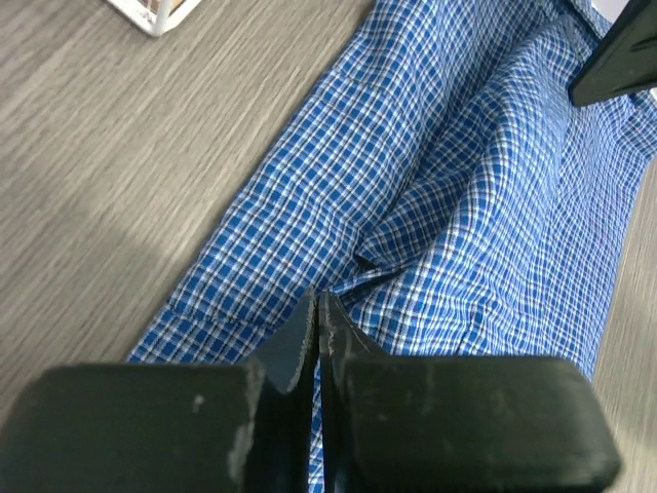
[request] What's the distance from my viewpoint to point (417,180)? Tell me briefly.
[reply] I'd estimate 19.6 cm.
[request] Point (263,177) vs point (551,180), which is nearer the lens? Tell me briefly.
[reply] point (263,177)
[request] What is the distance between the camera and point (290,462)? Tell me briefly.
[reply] It's about 6.4 cm away.
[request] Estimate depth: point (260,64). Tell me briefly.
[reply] 17.5 cm from the camera.
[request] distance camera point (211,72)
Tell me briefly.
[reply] Around 16.4 cm.
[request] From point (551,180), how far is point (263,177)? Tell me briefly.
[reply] Roughly 17.0 cm in a straight line.
